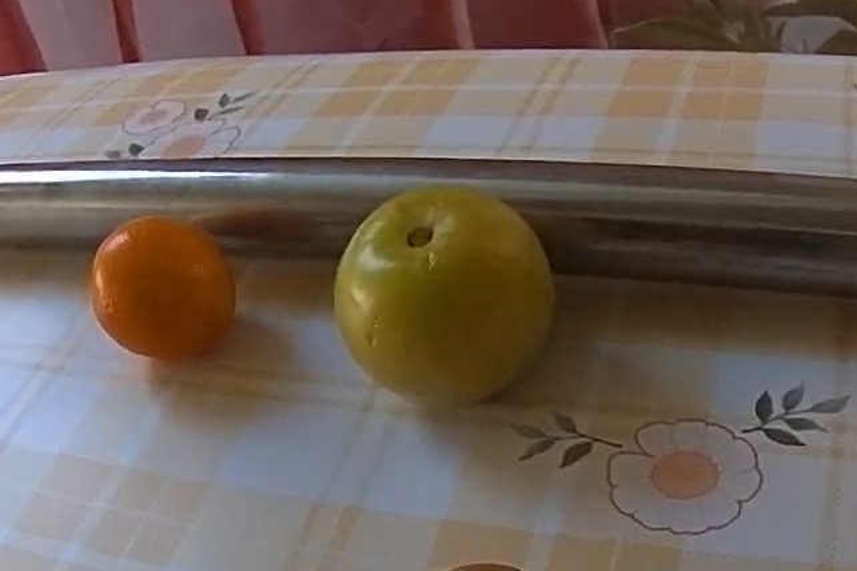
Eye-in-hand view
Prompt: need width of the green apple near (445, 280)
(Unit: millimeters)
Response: Approx. 46 millimeters.

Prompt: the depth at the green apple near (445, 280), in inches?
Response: Approx. 7.9 inches.

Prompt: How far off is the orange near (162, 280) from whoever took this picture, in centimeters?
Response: Approx. 23.7 centimeters.

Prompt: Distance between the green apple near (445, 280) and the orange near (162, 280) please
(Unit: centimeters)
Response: Approx. 8.2 centimeters.

